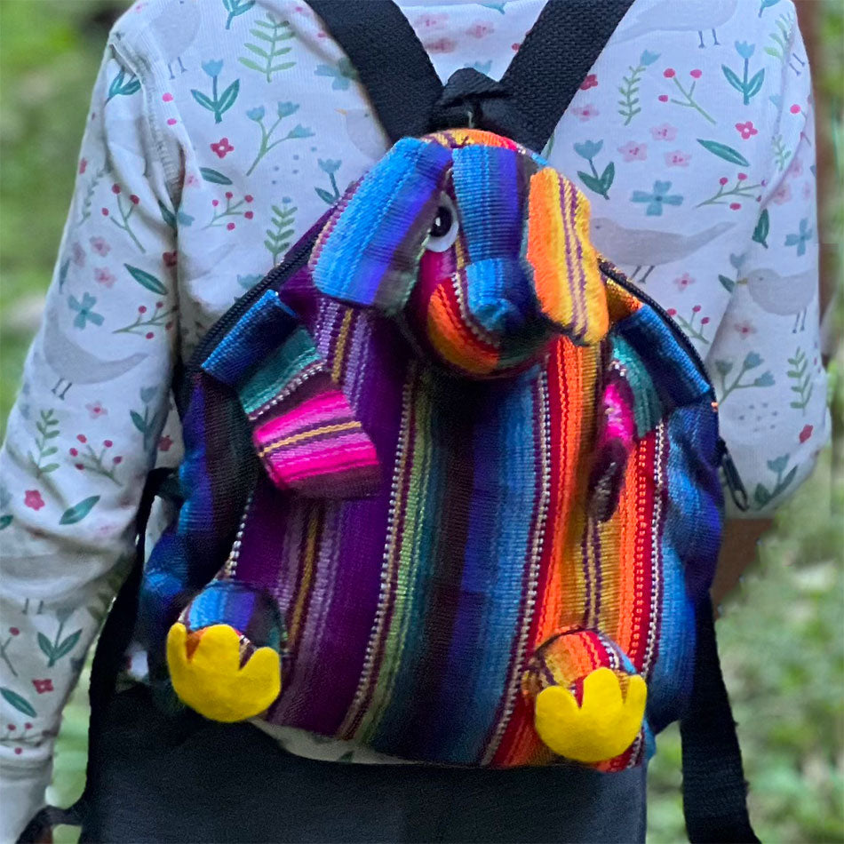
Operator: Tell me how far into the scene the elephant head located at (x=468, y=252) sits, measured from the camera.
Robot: 83.4 cm
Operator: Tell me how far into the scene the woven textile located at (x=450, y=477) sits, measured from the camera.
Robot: 87.3 cm
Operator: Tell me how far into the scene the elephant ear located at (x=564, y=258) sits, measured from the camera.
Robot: 82.4 cm
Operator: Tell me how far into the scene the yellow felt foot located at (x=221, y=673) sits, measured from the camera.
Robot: 85.9 cm
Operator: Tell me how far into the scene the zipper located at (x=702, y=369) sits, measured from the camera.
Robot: 91.3 cm
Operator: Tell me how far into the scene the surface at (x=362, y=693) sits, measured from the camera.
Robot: 88.2 cm
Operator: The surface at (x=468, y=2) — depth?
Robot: 88.9 cm
